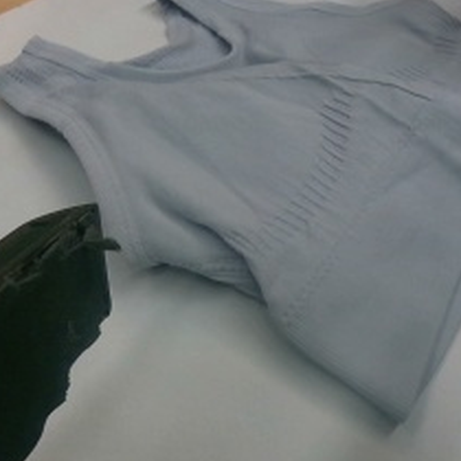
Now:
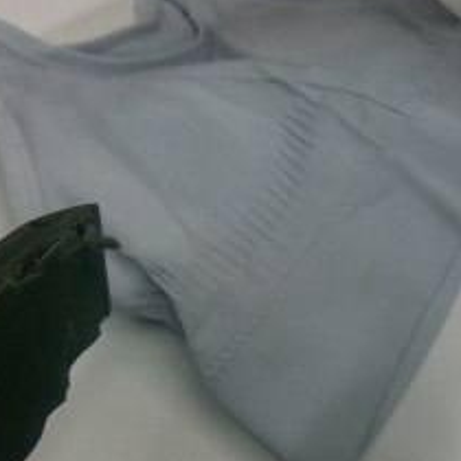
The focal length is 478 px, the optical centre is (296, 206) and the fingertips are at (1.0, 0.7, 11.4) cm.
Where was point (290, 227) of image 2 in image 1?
[340, 197]
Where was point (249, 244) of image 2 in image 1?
[305, 213]
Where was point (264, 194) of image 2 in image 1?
[313, 171]
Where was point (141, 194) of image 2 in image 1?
[207, 175]
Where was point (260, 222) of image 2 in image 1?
[312, 195]
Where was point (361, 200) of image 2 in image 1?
[398, 174]
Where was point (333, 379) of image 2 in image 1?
[392, 323]
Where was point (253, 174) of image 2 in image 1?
[302, 155]
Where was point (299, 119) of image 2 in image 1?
[337, 108]
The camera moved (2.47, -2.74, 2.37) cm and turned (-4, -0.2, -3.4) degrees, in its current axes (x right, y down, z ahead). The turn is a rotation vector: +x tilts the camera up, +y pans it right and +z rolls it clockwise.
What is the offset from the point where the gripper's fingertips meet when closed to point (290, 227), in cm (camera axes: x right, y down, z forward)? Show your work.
Same point in image 1: (340, 197)
Lens distortion: small
Without the rotation = (340, 197) rotated by (4, 0.2, 3.4) degrees = (343, 166)
Parallax in y = 166 − 227 = -61 px
Pixels from centre = 166 − 206 = -40 px
Depth = (focal length × move down − pixels from centre × move ahead) / parallax = (478 × (-2.74) − (-40) × 2.37) / (-61) = (-1309.72 − (-94.8)) / (-61) = -1214.92 / (-61) = 19.9 cm
Right of the camera = (x − centre x) × depth / focal length = (290 − 296) × 19.9 / 478 = -0.2 cm
Down from the camera = (y − centre y) × depth / focal length = (227 − 206) × 19.9 / 478 = 0.9 cm
From the fingertips = (right, down, depth) − fingertips = (-0.2, 0.9, 19.9) − (1.0, 0.7, 11.4) = (-1.2, 0.2, 8.5) cm
Between the fingers? no
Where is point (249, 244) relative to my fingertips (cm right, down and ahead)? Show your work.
Same point in image 1: (305, 213)
Lens distortion: small
Without the rotation = (305, 213) rotated by (4, 0.2, 3.4) degrees = (307, 180)
Parallax in y = 180 − 244 = -64 px
Pixels from centre = 180 − 206 = -26 px
Depth = (focal length × move down − pixels from centre × move ahead) / parallax = (478 × (-2.74) − (-26) × 2.37) / (-64) = (-1309.72 − (-61.62)) / (-64) = -1248.1 / (-64) = 19.5 cm
Right of the camera = (x − centre x) × depth / focal length = (249 − 296) × 19.5 / 478 = -1.9 cm
Down from the camera = (y − centre y) × depth / focal length = (244 − 206) × 19.5 / 478 = 1.6 cm
From the fingertips = (right, down, depth) − fingertips = (-1.9, 1.6, 19.5) − (1.0, 0.7, 11.4) = (-2.9, 0.9, 8.1) cm
Between the fingers? no
